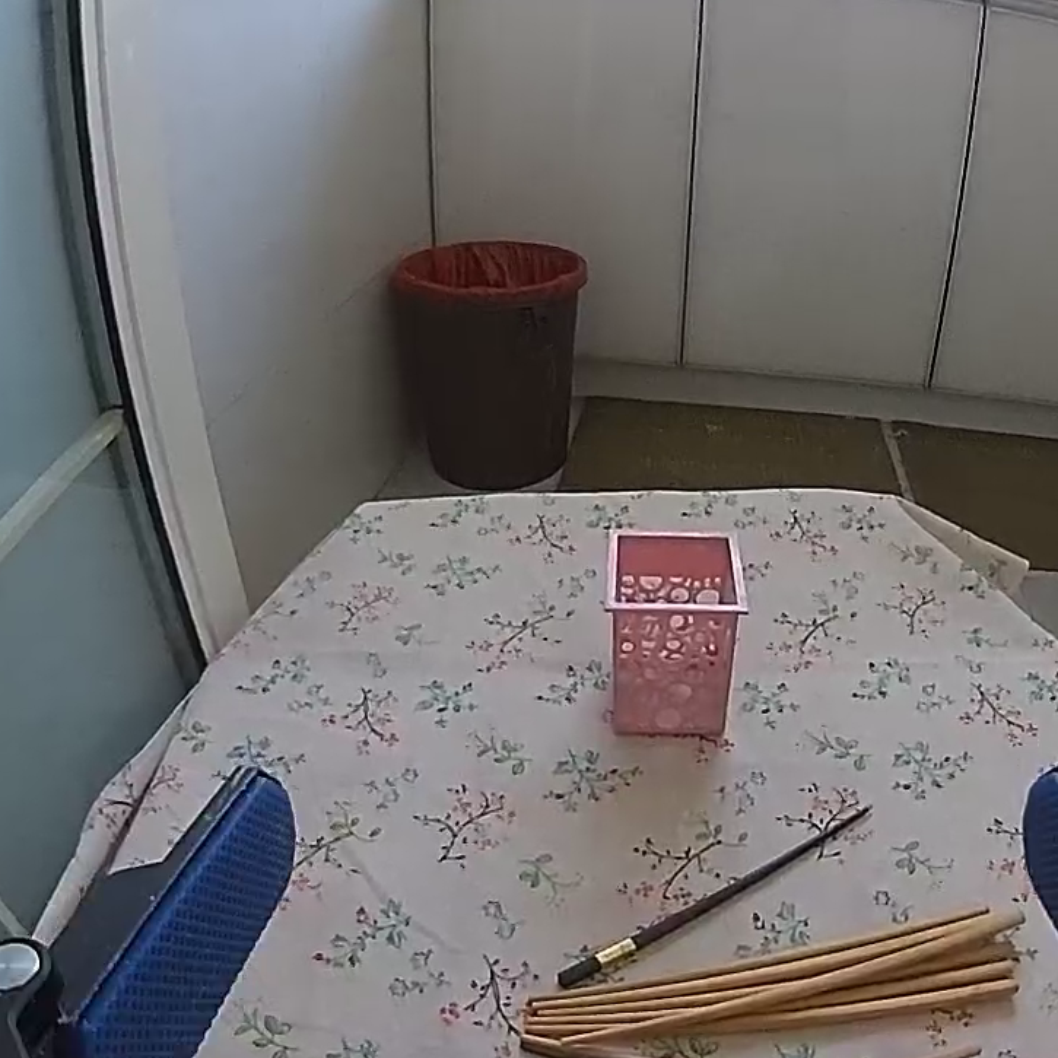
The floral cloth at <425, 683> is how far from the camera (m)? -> 0.561 metres
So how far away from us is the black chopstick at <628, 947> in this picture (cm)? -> 40.8 centimetres
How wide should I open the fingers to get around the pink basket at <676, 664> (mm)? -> 69 millimetres
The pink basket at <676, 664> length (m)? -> 0.121 metres
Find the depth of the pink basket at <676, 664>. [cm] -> 50.3 centimetres
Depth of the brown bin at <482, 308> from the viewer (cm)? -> 108.6 centimetres
